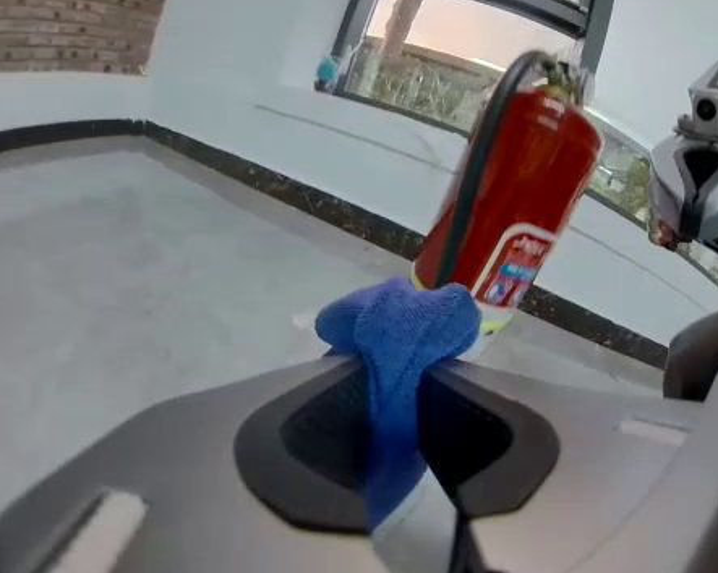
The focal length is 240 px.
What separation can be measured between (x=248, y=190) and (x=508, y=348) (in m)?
0.955

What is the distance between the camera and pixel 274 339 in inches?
15.66

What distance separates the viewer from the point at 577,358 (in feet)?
1.764

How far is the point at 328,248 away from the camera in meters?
0.664

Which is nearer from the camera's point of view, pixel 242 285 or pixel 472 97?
pixel 242 285

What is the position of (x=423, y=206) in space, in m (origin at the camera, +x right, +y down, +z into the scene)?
(0.182, -0.223, 0.642)

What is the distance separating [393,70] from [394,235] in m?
0.738

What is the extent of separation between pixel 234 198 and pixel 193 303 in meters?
0.486

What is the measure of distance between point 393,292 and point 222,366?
333 mm

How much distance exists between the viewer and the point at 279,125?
2.262ft

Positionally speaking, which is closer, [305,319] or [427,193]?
[305,319]

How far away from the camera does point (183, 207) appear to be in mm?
608

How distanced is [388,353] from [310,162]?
76.3cm

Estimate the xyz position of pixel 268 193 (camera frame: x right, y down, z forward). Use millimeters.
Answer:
(-338, -327, 826)

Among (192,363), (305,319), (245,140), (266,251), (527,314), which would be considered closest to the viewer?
(192,363)

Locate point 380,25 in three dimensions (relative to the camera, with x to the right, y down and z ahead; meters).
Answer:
(0.058, -1.097, 0.668)

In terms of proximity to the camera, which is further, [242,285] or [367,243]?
[367,243]

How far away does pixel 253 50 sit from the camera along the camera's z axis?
0.594m

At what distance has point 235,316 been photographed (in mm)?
407

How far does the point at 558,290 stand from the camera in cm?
59.9

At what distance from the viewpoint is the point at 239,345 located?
0.368 metres

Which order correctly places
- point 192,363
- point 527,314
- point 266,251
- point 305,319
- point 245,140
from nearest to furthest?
point 192,363, point 305,319, point 266,251, point 527,314, point 245,140

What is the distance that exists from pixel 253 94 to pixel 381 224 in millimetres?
662
